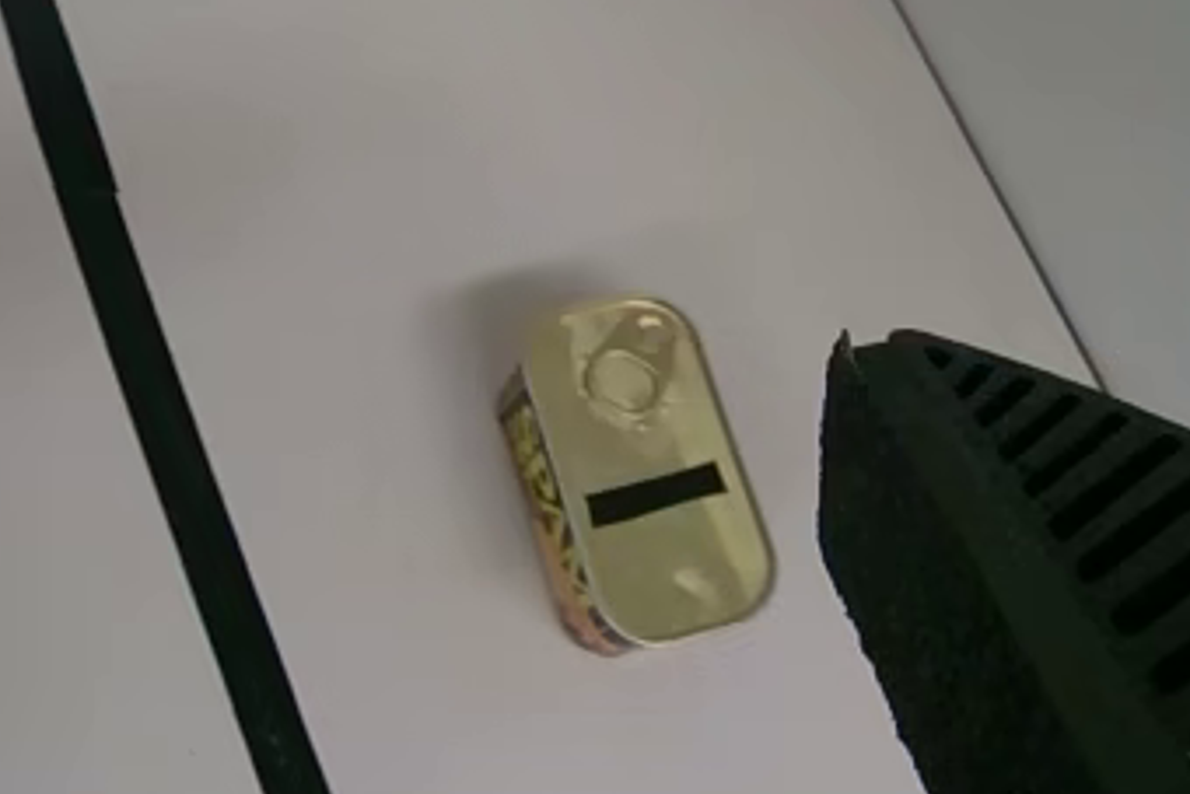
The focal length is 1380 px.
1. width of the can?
It's about 6.2 centimetres across.
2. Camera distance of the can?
39.5 centimetres or so.
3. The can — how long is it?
around 9.8 centimetres
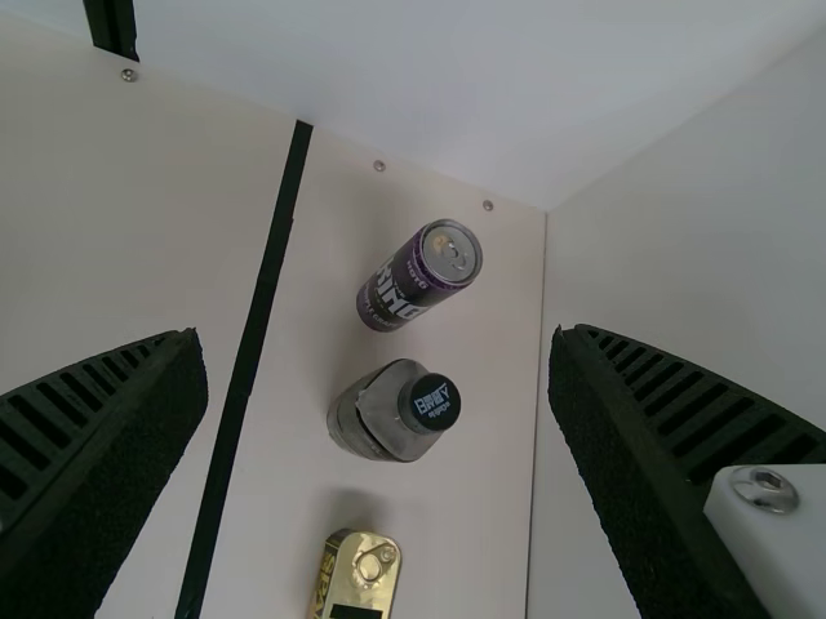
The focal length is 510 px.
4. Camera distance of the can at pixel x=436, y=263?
38.1 centimetres or so.
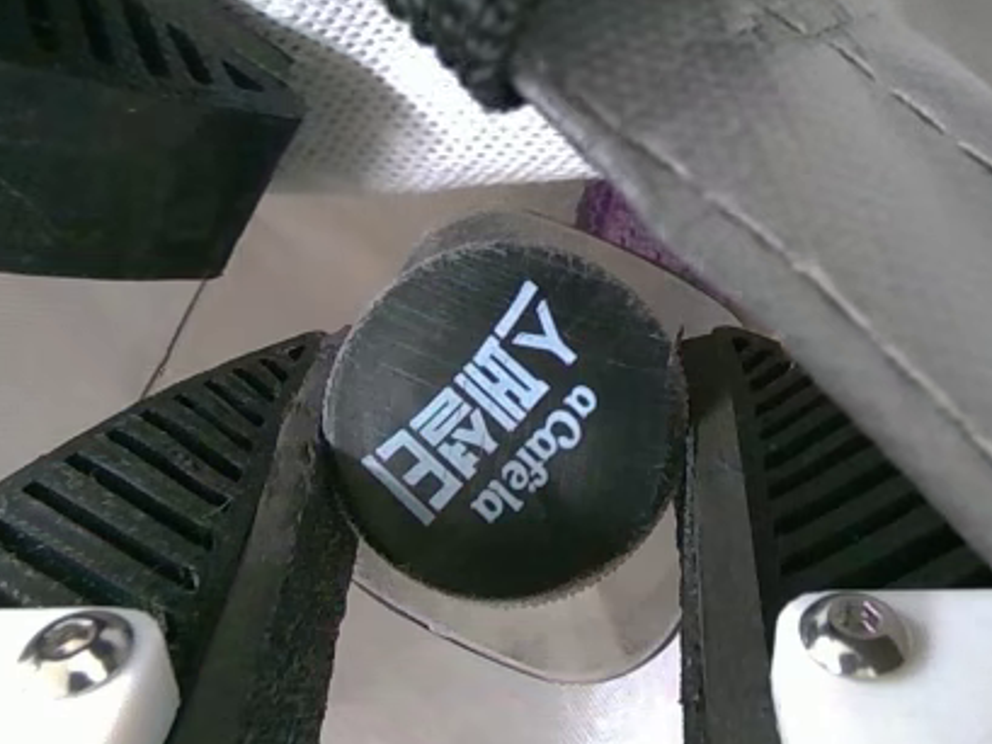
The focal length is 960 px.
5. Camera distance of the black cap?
9.6 centimetres or so.
